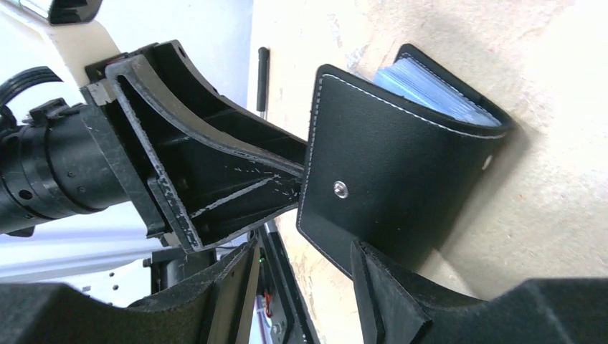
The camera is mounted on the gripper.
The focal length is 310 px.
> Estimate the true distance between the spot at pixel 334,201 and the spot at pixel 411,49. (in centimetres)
approx. 8.4 cm
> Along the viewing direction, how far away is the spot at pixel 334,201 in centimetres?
approx. 15.1 cm
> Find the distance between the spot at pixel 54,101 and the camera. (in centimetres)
approx. 17.5 cm
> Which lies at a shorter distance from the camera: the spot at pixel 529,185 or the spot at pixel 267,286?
the spot at pixel 529,185
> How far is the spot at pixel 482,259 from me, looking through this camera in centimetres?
approx. 12.5 cm
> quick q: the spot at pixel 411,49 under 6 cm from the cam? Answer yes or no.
no
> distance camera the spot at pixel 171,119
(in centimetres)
approx. 13.6 cm
